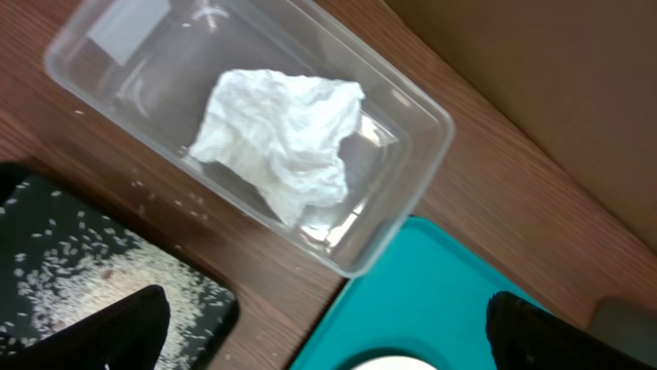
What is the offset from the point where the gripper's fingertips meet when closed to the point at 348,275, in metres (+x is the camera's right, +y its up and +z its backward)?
(0.017, -0.047, -0.202)

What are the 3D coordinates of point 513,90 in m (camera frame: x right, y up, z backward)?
(0.228, 0.118, -0.414)

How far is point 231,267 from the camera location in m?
0.376

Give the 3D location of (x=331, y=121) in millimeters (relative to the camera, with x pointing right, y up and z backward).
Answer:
(0, 68, -357)

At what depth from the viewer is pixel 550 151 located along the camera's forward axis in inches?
18.14

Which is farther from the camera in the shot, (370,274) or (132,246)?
(370,274)

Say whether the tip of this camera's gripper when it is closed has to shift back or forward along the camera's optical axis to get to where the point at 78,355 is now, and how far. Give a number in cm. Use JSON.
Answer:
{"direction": "back", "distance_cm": 3.3}

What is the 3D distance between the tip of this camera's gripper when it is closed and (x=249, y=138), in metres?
0.269

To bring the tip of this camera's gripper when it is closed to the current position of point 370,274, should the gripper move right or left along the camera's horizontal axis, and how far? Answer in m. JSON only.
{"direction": "right", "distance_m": 0.049}

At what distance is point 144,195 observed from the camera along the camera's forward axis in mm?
360

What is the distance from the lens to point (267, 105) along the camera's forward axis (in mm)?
341

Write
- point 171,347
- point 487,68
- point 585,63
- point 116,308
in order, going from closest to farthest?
point 116,308 < point 585,63 < point 171,347 < point 487,68

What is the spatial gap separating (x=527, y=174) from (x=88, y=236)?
54.3 cm

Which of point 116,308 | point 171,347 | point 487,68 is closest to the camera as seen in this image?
point 116,308

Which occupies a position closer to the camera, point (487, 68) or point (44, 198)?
point (44, 198)

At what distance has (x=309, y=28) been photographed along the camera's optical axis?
0.333 metres

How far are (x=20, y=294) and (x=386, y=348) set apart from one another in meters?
0.397

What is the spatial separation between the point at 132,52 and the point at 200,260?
22.7cm

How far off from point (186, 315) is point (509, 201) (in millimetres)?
429

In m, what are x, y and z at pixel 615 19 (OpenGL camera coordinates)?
(0.237, 0.139, -0.276)

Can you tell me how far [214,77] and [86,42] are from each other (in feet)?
0.399

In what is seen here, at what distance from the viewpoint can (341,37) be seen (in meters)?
0.313

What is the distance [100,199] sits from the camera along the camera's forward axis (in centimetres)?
35.0

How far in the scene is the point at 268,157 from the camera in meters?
0.337

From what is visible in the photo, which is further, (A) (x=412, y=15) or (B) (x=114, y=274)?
(A) (x=412, y=15)

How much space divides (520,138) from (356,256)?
285mm

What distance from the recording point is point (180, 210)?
1.202ft
